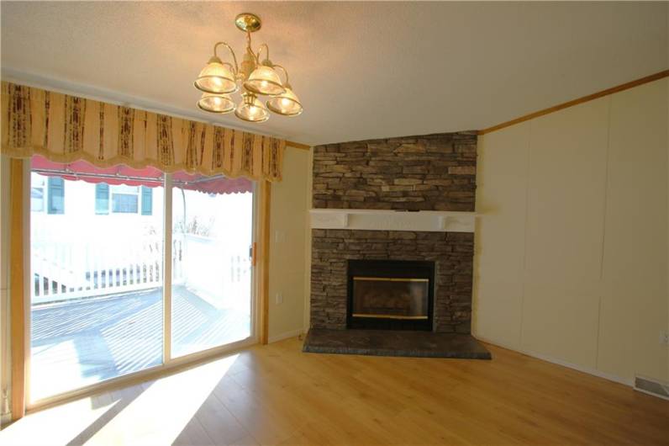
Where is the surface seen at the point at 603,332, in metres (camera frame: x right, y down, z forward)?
(2.37, 0.96, 2.58)

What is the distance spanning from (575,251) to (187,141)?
3.71 m

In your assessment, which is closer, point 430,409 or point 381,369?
point 430,409

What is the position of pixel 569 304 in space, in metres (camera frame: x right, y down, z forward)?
(2.23, 0.77, 2.79)

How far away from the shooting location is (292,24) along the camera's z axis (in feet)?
4.70

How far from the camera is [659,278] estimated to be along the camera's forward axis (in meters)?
2.29

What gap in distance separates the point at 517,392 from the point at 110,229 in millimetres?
3644

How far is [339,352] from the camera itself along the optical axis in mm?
3080

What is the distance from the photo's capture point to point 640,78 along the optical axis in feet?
7.52

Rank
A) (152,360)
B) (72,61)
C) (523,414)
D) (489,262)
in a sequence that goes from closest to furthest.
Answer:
(72,61) → (523,414) → (152,360) → (489,262)

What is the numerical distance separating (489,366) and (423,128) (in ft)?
8.15

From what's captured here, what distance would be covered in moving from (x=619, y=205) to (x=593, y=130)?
0.71m

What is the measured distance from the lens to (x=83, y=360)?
2531mm

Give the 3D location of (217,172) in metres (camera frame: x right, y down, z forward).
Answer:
(-1.13, -0.48, 2.84)

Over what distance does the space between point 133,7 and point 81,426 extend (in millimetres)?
2552

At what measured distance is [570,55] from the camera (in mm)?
1776

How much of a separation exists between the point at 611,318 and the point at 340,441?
8.23 feet

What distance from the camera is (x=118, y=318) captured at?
2832mm

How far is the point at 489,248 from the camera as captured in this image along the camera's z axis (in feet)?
11.1

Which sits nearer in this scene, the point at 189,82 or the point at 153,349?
the point at 189,82

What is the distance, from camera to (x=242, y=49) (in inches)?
65.0

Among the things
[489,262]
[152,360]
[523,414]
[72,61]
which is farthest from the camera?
[489,262]

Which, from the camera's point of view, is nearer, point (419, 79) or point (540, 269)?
point (419, 79)
